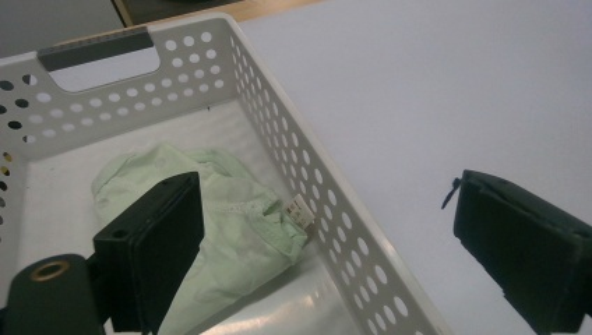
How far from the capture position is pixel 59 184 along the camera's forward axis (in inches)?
9.66

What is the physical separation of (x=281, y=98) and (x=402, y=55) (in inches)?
8.96

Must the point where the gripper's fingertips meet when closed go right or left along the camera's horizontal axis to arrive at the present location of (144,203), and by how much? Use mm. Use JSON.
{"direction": "left", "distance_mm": 47}

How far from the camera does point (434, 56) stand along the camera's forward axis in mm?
348

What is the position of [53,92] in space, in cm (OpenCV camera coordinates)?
(-18.7, -5.8, 23.2)

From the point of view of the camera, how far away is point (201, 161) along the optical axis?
24.2 centimetres

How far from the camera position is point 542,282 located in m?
0.07

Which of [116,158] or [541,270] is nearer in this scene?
[541,270]

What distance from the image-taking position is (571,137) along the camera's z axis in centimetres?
27.4

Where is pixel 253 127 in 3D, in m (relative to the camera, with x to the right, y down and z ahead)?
(-0.040, -0.037, 0.280)

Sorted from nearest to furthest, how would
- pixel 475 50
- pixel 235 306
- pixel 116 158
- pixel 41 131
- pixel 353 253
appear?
pixel 353 253 → pixel 235 306 → pixel 116 158 → pixel 41 131 → pixel 475 50

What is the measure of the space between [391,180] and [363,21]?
0.25m

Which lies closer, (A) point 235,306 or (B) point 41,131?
(A) point 235,306

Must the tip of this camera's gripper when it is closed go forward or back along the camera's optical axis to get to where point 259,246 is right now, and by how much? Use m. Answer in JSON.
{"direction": "forward", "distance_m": 0.069}

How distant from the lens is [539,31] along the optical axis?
377mm

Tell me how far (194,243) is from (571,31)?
0.51 m

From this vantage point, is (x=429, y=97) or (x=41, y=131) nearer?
(x=41, y=131)

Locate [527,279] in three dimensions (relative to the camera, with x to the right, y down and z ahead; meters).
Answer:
(0.053, 0.026, 0.069)

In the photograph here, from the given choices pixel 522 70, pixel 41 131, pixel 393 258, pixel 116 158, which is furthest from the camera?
pixel 522 70

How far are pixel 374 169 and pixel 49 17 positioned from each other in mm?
1387

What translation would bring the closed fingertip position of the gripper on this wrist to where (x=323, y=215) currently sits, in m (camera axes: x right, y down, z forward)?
(0.006, 0.021, 0.068)

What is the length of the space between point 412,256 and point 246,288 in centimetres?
11.6

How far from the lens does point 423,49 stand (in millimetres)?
356

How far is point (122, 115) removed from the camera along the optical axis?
267mm

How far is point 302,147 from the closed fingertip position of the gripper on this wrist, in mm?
68

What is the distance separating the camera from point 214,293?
175 mm

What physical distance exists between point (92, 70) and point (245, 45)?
0.735 feet
